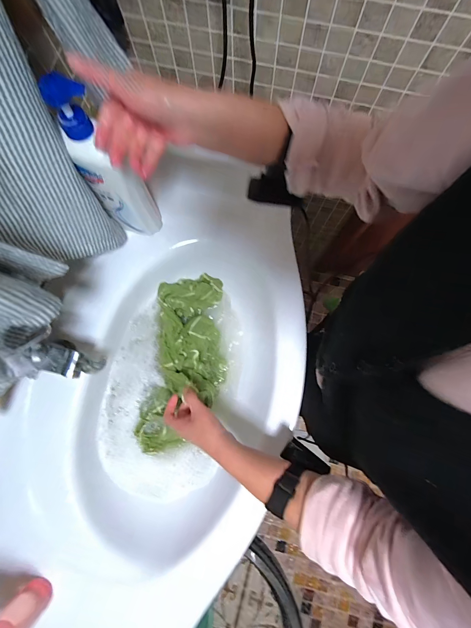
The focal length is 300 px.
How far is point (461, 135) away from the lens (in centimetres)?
22.6

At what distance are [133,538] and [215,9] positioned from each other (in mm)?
924

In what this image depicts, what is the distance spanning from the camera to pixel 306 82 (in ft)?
1.877

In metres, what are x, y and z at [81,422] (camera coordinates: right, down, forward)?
(-0.317, 0.223, 0.609)

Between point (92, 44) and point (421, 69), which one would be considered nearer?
point (92, 44)

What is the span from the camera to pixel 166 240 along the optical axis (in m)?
0.597

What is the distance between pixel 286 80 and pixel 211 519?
0.835 metres

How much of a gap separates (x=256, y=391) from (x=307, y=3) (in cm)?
65.2

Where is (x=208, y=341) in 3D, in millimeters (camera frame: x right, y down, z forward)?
(-58, 58, 630)

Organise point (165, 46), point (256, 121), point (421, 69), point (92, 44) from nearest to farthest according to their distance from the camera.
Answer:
point (256, 121), point (92, 44), point (421, 69), point (165, 46)

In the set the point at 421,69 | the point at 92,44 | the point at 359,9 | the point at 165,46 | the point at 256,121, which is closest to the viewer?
the point at 256,121

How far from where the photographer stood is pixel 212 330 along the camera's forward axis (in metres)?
0.635

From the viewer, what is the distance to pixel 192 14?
511 mm

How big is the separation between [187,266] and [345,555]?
53.0 centimetres

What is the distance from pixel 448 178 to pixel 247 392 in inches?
18.39

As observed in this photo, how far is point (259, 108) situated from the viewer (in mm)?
302

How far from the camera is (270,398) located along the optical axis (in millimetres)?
576

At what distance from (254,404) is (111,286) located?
0.366 metres

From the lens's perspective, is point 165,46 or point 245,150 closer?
point 245,150

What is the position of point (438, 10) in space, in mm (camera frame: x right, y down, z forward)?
(294, -440, 428)

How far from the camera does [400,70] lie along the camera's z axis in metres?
0.516

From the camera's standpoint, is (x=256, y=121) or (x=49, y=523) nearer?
(x=256, y=121)

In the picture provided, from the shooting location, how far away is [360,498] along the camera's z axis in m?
0.348
